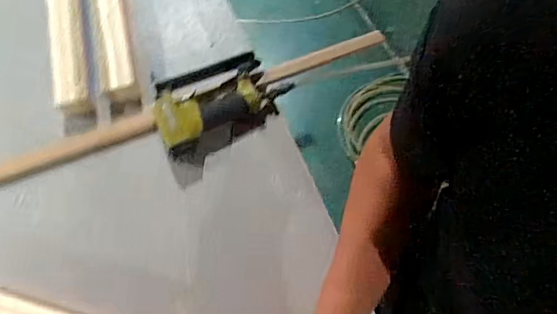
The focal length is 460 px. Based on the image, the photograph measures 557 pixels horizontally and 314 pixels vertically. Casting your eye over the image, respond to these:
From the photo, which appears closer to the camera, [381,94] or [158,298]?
[158,298]

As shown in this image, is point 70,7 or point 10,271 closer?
point 10,271

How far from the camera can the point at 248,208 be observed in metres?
0.701

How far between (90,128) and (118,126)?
0.229 ft

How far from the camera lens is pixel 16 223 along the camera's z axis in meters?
0.689

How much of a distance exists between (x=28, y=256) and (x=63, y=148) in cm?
18.4

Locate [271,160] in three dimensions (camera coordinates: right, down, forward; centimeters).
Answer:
(-1.2, 0.6, 76.2)

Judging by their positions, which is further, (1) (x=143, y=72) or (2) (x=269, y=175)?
(1) (x=143, y=72)

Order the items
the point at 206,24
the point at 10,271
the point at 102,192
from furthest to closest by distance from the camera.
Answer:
the point at 206,24 → the point at 102,192 → the point at 10,271

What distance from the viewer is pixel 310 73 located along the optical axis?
2.599ft

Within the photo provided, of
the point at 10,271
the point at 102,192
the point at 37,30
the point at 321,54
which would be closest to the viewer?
the point at 10,271

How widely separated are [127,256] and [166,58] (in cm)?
38.6

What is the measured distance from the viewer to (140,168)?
2.452 ft

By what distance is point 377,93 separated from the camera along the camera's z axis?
2.485 feet

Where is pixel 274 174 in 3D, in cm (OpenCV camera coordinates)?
(-0.7, 2.8, 74.3)

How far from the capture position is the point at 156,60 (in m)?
0.862

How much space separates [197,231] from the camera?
0.692 metres

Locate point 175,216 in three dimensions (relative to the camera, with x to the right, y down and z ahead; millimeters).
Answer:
(-160, 93, 709)

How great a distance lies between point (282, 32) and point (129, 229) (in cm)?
52.7

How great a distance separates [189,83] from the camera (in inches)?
29.66

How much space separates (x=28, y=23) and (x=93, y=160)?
0.504 metres

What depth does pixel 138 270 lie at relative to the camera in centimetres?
67.0

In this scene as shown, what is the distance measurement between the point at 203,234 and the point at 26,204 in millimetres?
284
